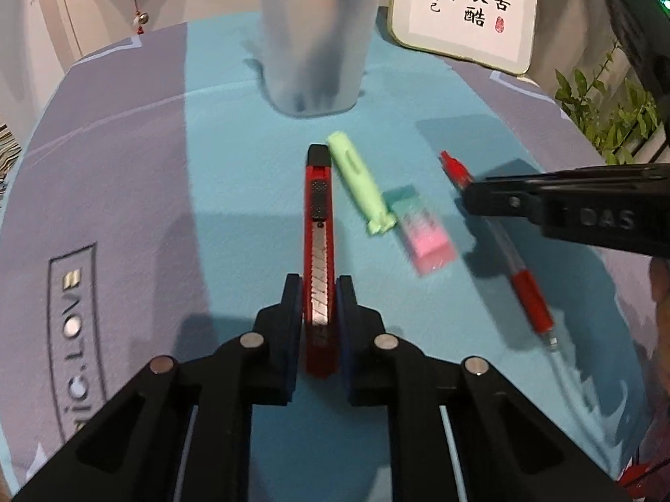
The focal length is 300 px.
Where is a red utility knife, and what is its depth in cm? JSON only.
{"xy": [318, 232], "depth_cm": 13.7}
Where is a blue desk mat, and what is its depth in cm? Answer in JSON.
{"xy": [128, 184], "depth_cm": 15.0}
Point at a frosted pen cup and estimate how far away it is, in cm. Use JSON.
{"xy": [315, 45], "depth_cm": 14.9}
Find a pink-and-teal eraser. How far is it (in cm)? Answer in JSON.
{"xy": [422, 232], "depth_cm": 13.7}
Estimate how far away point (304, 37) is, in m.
0.14
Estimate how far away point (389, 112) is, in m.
0.20
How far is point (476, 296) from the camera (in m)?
0.13
